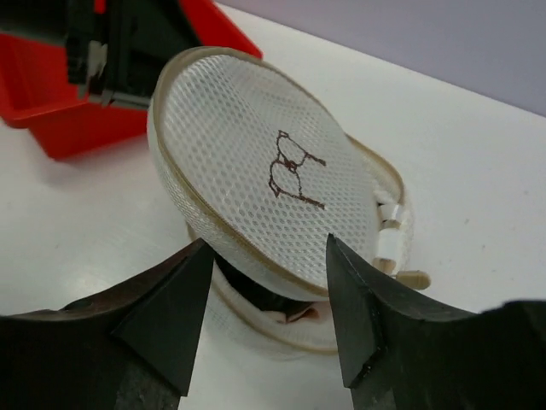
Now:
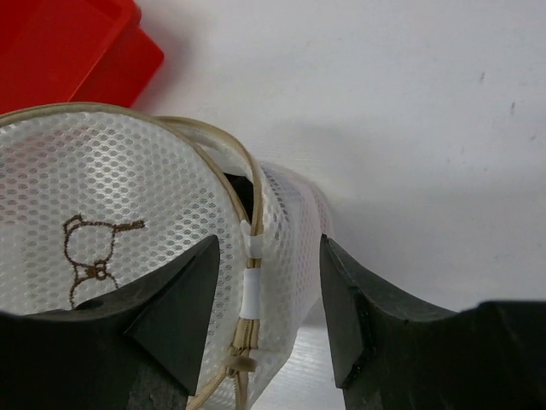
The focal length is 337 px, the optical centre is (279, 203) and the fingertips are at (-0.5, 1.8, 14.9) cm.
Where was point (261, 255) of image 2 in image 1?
[401, 221]
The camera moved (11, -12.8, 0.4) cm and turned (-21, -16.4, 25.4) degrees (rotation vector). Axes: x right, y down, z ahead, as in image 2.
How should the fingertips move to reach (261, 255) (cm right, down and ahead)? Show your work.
Same point in image 1: (401, 221)
Lens distortion: small
Corrected for the turn = (401, 221) rotated by (21, 16.4, -25.4) degrees = (505, -7)
Parallax in y = -7 - 255 = -262 px
Pixels from centre = -7 - 203 = -210 px
Depth = (focal length * move down - pixels from centre * move ahead) / parallax = (337 * (-12.8) - (-210) * 0.4) / (-262) = (-4313.6 - (-84)) / (-262) = -4229.6 / (-262) = 16.1 cm
Right of the camera = (x - centre x) * depth / focal length = (261 - 279) * 16.1 / 337 = -0.9 cm
Down from the camera = (y - centre y) * depth / focal length = (255 - 203) * 16.1 / 337 = 2.5 cm
From the fingertips = (right, down, depth) - fingertips = (-0.9, 2.5, 16.1) - (-0.5, 1.8, 14.9) = (-0.4, 0.7, 1.2) cm
Between the fingers? maybe
